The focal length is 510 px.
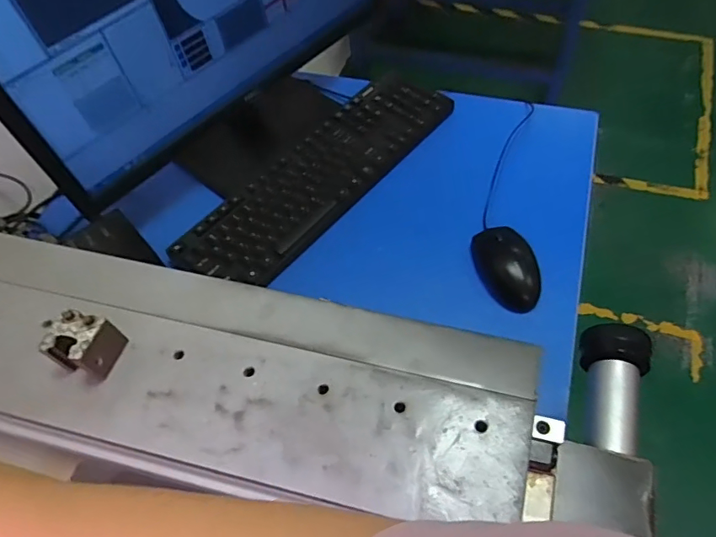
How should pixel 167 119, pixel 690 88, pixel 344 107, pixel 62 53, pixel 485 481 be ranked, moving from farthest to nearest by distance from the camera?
pixel 690 88 > pixel 344 107 > pixel 167 119 > pixel 62 53 > pixel 485 481

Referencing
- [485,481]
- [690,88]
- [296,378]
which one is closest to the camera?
[485,481]

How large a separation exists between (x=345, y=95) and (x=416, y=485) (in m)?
0.59

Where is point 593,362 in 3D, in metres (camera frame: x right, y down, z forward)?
(0.180, 0.072, 0.375)

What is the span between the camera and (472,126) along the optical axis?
2.454ft

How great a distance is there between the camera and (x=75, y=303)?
372 mm

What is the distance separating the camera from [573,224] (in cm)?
61.2

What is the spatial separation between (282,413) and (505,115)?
22.46 inches

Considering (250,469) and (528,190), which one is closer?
(250,469)

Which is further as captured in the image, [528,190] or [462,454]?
[528,190]

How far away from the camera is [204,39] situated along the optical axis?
1.957 feet

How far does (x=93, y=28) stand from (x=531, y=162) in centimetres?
50.8

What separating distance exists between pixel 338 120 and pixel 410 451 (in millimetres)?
519

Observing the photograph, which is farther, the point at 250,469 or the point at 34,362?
the point at 34,362

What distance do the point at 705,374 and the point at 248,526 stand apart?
1.23 metres

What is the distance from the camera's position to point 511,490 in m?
0.27

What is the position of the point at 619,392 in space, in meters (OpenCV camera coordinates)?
(0.186, 0.088, 0.346)

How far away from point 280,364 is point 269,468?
0.07 meters

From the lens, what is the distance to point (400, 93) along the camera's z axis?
2.392ft

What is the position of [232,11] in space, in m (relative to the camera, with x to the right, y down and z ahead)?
(-0.138, -0.283, 0.606)

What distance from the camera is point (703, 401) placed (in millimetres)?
1057

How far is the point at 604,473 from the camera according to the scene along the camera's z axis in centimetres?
30.9

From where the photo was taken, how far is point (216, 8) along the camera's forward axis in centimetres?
58.8
